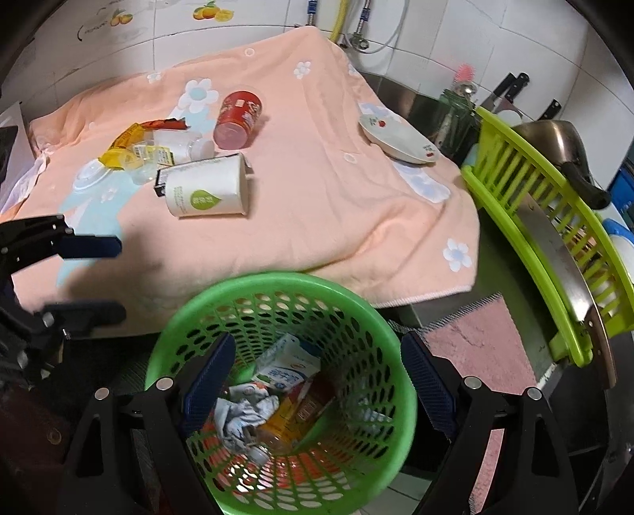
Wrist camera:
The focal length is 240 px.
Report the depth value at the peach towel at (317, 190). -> 30.1 centimeters
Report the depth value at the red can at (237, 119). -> 30.6 centimeters
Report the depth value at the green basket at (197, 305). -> 23.0 centimeters
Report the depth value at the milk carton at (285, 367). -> 33.5 centimeters
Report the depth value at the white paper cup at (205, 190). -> 21.2 centimeters
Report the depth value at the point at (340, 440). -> 29.1 centimeters
